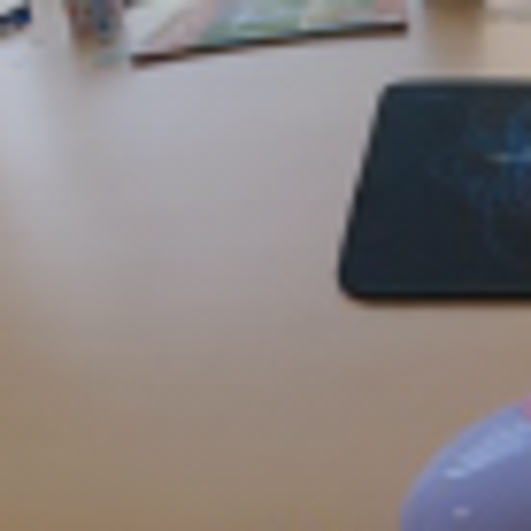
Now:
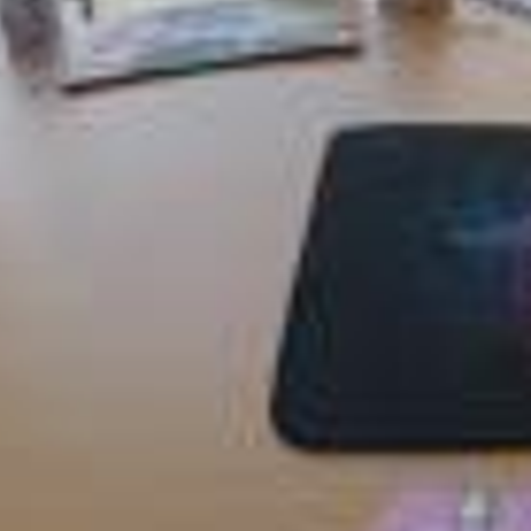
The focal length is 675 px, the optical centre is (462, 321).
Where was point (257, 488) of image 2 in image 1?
[327, 331]
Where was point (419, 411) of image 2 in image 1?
[467, 275]
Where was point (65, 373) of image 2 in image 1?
[149, 259]
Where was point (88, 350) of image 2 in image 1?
[171, 242]
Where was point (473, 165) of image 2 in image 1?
[509, 109]
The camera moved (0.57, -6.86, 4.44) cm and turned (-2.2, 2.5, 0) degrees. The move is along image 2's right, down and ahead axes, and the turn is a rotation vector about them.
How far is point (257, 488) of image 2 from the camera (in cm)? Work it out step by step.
Match in image 1: (327, 331)
Lens distortion: too large to triangulate
Depth ≈ 23.7 cm
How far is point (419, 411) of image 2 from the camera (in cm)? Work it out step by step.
Match in image 1: (467, 275)
Lens distortion: small
Without the rotation = (467, 275) rotated by (2.2, -2.5, 0) degrees = (438, 249)
Shift in y = 249 - 411 = -162 px
Pixels from centre = 249 - 321 = -72 px
Depth = (focal length · move down - pixels from centre · move ahead) / shift = (675 · (-6.86) - (-72) · 4.44) / (-162) = (-4630.5 - (-319.68)) / (-162) = -4310.82 / (-162) = 26.6 cm
